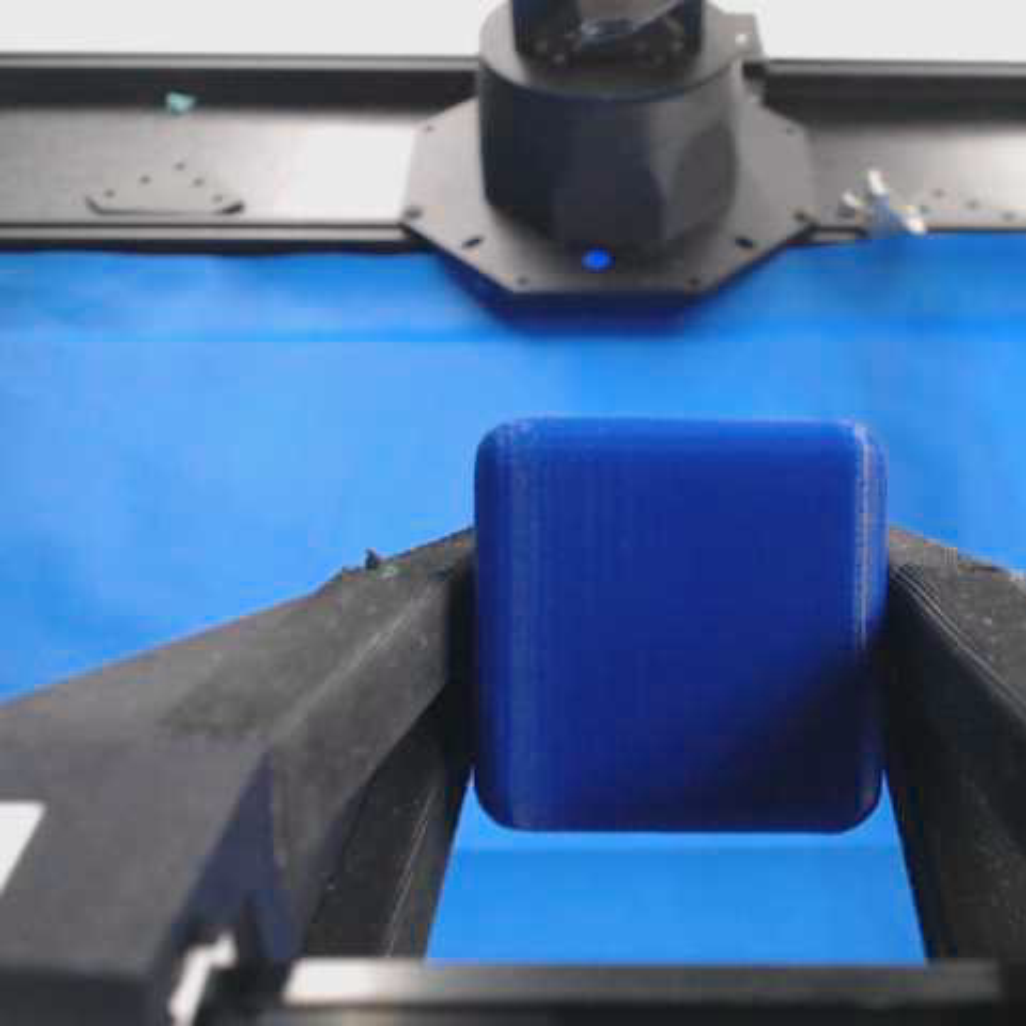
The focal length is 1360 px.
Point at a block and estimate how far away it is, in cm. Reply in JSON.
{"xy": [678, 620], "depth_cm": 11.3}
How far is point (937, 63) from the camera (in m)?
0.775
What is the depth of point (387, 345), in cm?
60.3
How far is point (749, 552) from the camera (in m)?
0.113
